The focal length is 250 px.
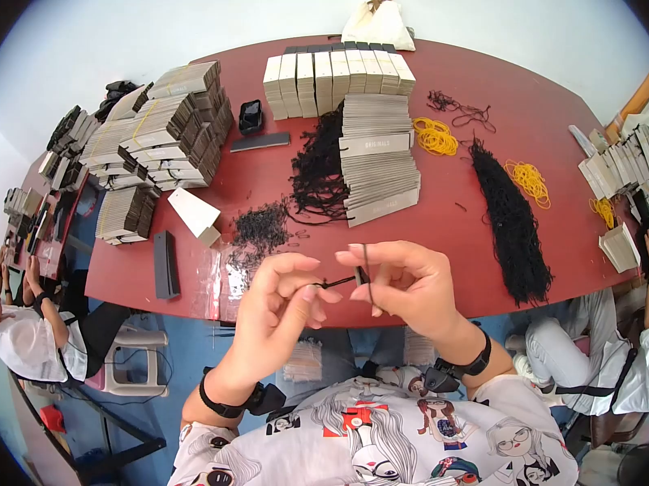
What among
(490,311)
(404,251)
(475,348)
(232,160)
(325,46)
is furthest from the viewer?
(325,46)

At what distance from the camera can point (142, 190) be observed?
406 millimetres

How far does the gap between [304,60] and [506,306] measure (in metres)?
0.626

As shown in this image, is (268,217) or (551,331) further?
(551,331)

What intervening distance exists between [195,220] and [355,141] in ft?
0.981

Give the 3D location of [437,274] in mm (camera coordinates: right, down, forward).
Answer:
(94, 26, 193)

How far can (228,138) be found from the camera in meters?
0.505

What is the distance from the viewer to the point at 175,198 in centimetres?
39.5

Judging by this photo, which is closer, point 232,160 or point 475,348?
point 475,348

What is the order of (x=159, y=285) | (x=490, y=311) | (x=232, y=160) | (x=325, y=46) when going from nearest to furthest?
(x=490, y=311) → (x=159, y=285) → (x=232, y=160) → (x=325, y=46)

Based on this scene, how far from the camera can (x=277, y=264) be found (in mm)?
200

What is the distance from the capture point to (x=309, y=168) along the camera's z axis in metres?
0.442

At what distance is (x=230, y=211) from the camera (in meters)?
0.429

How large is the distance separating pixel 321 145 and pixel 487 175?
335 millimetres

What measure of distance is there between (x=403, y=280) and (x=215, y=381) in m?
0.227

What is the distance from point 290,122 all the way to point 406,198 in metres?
0.315

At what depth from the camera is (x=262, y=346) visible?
19.0cm

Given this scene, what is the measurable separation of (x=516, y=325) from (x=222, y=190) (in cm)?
146.2

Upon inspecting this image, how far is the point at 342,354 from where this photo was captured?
535 mm

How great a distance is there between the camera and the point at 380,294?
0.652 feet

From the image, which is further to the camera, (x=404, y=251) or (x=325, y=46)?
(x=325, y=46)

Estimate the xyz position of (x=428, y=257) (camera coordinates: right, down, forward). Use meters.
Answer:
(0.086, 0.012, 0.193)

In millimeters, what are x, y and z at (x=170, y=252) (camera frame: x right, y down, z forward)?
(-282, 17, 393)
